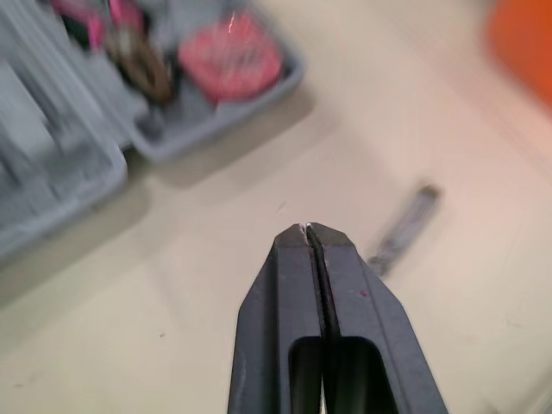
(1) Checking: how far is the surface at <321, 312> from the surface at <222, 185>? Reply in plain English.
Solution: Between the surface at <321, 312> and the surface at <222, 185>, the distance is 5.5 inches.
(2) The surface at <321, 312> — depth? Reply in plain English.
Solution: As far as I can tell, the surface at <321, 312> is 2.5 inches from the camera.
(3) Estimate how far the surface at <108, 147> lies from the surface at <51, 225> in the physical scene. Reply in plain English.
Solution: Going straight from the surface at <51, 225> to the surface at <108, 147> covers 1.9 inches.
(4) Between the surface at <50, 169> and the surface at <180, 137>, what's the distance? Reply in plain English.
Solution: From the surface at <50, 169> to the surface at <180, 137> it is 2.7 inches.
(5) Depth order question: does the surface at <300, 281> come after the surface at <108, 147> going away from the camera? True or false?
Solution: False
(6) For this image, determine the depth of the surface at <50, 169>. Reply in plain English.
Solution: The estimated depth of the surface at <50, 169> from the camera is 6.8 inches.
